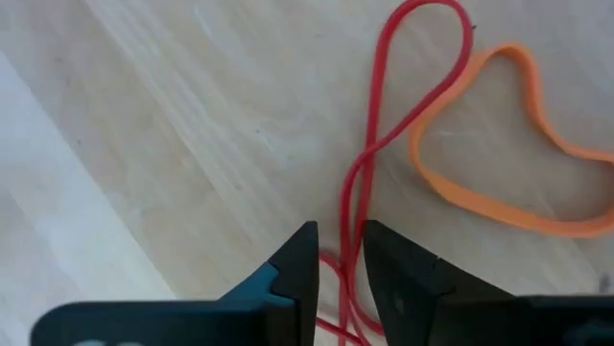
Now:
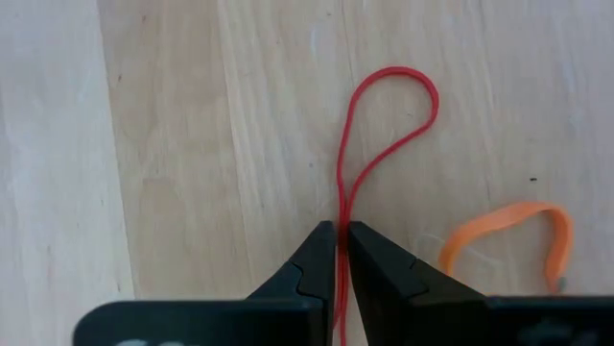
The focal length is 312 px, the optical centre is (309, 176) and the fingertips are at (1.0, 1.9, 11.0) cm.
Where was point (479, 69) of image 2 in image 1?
out of view
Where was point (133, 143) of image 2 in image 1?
[116, 188]
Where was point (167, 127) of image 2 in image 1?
[133, 163]
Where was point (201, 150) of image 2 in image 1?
[169, 169]
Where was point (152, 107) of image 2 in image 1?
[113, 152]
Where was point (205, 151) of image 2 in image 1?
[173, 168]
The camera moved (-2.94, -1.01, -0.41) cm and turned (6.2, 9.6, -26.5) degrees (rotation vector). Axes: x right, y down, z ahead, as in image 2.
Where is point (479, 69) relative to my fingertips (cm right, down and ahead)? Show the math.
Same point in image 1: out of view, so can't triangulate
Depth ≈ 10.5 cm
Right of the camera = (x - centre x) × depth / focal length = (479 - 309) × 10.5 / 312 = 5.7 cm
Down from the camera = (y - centre y) × depth / focal length = (69 - 176) × 10.5 / 312 = -3.6 cm
Offset = (right, down, depth) - fingertips = (5.7, -3.6, 10.5) - (1.0, 1.9, 11.0) = (4.7, -5.5, -0.5) cm
Between the fingers? no
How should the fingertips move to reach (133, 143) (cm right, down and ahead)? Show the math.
Same point in image 1: (116, 188)
Lens distortion: small
Corrected for the turn = (116, 188) rotated by (-6.2, -9.6, 26.5) degrees = (47, 113)
Disparity in x = 47 - 133 = -86 px
Pixels from centre = 47 - 309 = -262 px
Depth = (focal length × move right - pixels from centre × move ahead) / disparity = (312 × (-2.94) - (-262) × (-0.41)) / (-86) = (-917.28 - 107.42) / (-86) = -1024.7 / (-86) = 11.9 cm
Right of the camera = (x - centre x) × depth / focal length = (133 - 309) × 11.9 / 312 = -6.7 cm
Down from the camera = (y - centre y) × depth / focal length = (143 - 176) × 11.9 / 312 = -1.3 cm
Offset = (right, down, depth) - fingertips = (-6.7, -1.3, 11.9) - (1.0, 1.9, 11.0) = (-7.7, -3.2, 0.9) cm
Between the fingers? no
